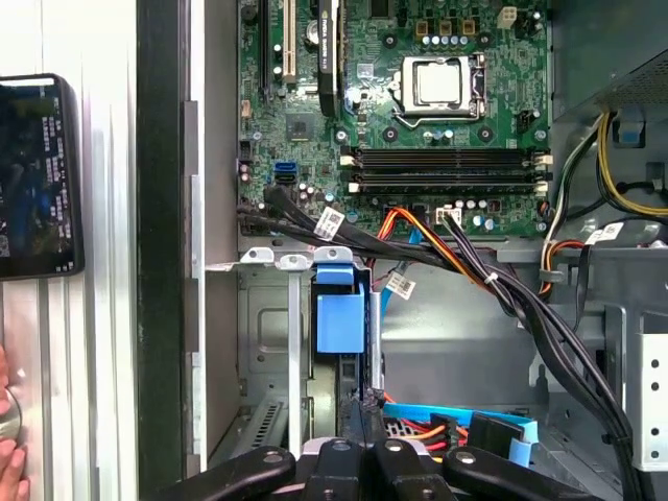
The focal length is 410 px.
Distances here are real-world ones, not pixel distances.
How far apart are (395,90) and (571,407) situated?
274mm

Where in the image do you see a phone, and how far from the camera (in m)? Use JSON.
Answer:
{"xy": [37, 172], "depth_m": 0.334}

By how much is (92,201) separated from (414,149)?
0.271 metres

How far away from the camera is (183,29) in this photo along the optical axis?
173 millimetres

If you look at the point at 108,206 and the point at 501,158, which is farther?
the point at 108,206

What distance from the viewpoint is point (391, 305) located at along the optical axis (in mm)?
343

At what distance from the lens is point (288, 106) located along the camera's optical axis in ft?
1.071

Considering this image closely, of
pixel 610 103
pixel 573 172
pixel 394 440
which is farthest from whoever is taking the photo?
pixel 573 172

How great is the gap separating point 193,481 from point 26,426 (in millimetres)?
359

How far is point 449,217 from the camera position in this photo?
0.968ft

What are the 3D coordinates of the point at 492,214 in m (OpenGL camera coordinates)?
(0.124, 0.032, -0.323)

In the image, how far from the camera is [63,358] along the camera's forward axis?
1.149 feet

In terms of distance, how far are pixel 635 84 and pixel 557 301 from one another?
0.497ft

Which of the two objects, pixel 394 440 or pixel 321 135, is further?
pixel 321 135

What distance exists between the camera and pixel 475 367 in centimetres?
34.2

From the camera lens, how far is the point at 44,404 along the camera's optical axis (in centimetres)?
35.1

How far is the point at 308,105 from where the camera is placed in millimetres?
326

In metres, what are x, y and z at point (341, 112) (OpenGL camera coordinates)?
(0.006, 0.113, -0.326)
